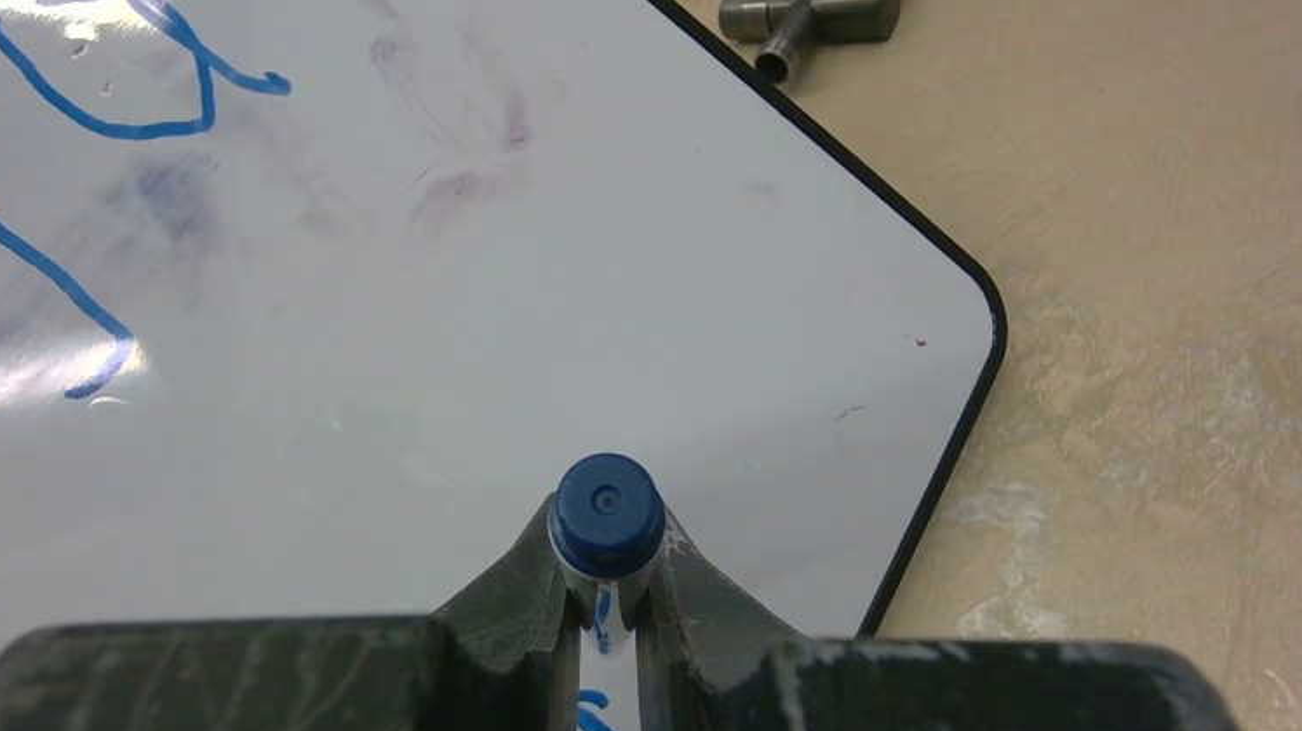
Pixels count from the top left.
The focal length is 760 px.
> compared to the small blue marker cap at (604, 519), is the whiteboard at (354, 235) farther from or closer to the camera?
farther
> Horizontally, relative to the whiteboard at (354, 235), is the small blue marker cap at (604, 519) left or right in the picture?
right
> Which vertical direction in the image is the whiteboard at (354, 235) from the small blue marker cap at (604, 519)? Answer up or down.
up
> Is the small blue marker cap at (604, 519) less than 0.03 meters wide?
yes
